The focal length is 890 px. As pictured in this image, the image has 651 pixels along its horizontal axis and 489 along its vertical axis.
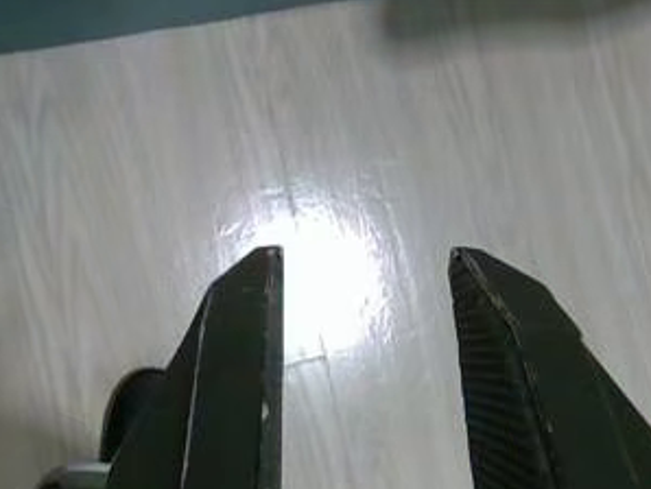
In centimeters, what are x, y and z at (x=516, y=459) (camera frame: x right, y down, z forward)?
(1.8, 2.0, 8.3)

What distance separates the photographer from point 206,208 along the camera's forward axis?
66.2cm

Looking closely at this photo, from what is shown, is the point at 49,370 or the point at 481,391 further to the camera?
the point at 49,370

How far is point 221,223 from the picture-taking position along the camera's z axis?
66.3 cm

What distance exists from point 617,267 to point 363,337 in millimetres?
216

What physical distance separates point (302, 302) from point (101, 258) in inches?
6.07

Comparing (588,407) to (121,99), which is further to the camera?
(121,99)

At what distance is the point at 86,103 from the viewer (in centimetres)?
65.0

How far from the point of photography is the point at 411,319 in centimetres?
68.6

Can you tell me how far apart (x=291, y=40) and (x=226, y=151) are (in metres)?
0.105

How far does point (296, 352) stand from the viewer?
66.7cm

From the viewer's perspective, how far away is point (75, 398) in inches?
25.04

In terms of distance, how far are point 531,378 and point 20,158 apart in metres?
0.612

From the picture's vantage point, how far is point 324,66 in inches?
26.97

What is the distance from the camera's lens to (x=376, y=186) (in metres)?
0.687

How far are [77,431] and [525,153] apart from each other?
1.331 ft

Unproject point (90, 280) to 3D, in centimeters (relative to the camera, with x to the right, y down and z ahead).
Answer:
(-17.4, 2.6, 64.3)

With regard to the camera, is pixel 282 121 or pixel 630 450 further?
pixel 282 121

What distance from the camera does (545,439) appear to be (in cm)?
7.8

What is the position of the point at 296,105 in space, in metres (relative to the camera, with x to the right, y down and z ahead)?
(-0.024, -0.110, 0.679)

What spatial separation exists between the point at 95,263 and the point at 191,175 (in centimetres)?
9.7
